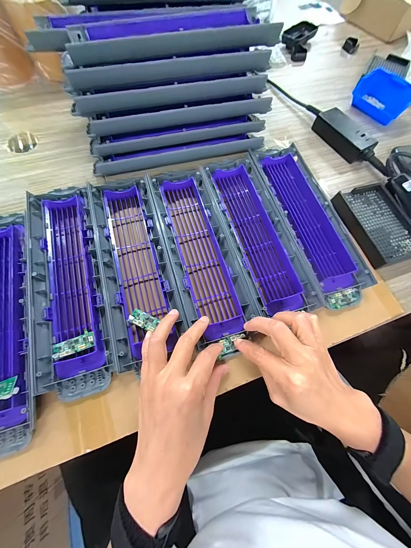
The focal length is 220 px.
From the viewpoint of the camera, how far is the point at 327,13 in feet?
2.277

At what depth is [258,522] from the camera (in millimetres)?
232

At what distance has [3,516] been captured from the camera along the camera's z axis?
529mm

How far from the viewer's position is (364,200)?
36.6cm

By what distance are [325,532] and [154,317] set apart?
25.6cm

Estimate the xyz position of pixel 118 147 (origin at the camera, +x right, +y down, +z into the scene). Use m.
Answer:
(-0.145, -0.210, 0.363)

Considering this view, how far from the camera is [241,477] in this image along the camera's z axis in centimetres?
30.5

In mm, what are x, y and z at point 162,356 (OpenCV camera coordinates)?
(-41, 79, 209)

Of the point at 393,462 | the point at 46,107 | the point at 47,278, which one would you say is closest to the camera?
the point at 393,462

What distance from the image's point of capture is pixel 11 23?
1.265 ft

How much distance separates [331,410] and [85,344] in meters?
0.268

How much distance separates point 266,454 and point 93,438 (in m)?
0.268

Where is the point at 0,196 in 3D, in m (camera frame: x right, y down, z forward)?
(-0.326, -0.123, 0.347)

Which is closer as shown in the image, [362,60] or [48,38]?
[48,38]

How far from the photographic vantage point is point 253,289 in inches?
11.29

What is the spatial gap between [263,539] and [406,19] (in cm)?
113.4

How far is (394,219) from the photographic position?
1.170 ft

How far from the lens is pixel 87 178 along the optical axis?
36.7 centimetres

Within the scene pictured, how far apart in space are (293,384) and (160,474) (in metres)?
0.133

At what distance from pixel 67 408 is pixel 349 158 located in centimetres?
59.9

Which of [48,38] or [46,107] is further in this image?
[46,107]

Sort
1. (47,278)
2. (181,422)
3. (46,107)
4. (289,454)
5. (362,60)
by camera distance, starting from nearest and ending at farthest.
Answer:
(181,422) < (47,278) < (289,454) < (46,107) < (362,60)
